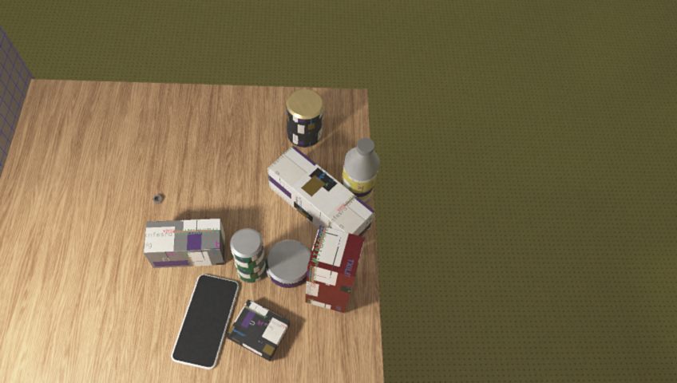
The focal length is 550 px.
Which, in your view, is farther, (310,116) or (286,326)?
(310,116)

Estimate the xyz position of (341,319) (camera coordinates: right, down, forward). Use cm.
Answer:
(0.5, 23.1, 99.2)

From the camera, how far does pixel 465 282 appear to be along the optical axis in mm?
1865

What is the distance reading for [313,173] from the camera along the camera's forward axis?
104.2 centimetres

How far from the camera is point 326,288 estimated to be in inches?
35.62

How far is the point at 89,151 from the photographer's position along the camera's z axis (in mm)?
1118

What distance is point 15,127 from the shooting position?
112.9cm

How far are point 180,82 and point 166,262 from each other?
4.405 ft

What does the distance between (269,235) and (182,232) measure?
0.554ft

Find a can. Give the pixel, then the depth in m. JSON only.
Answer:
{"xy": [304, 117], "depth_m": 1.064}

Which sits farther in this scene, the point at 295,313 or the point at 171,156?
the point at 171,156

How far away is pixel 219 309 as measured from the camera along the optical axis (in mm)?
977

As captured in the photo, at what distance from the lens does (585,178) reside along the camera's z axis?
209.9cm

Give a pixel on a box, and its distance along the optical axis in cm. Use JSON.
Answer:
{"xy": [184, 242], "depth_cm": 95.9}

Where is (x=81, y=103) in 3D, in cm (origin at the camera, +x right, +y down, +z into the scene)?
(-54.7, -18.8, 117.1)

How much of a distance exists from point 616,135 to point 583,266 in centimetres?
62.1

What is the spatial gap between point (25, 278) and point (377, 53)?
66.35 inches

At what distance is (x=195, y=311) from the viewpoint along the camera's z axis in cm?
97.2

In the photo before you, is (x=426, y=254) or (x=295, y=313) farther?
(x=426, y=254)
